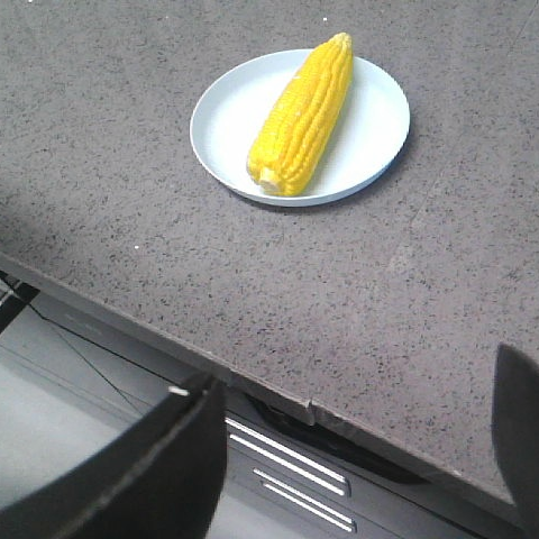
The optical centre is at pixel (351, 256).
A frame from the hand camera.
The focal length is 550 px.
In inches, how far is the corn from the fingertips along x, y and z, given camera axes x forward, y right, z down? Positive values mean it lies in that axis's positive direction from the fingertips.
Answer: (11.5, -1.9, -4.5)
